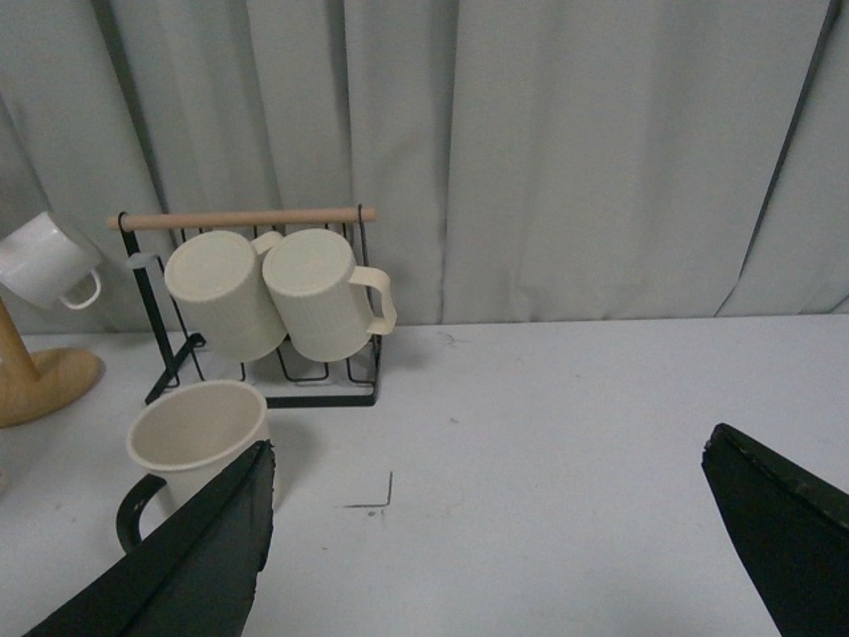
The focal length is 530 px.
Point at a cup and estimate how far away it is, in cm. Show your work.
Location: (43, 264)
Edge pixels: (27, 300), (71, 239)
Size in pixels = √((71 − 27)² + (300 − 239)²) = 75 px
Actual size ≈ 6.9 cm
Depth = focal length × actual size / size in pixels = 530 × 6.9 / 75 = 48.8 cm
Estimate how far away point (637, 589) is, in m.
0.349
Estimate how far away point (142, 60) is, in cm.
47.6
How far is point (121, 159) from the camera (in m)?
0.506
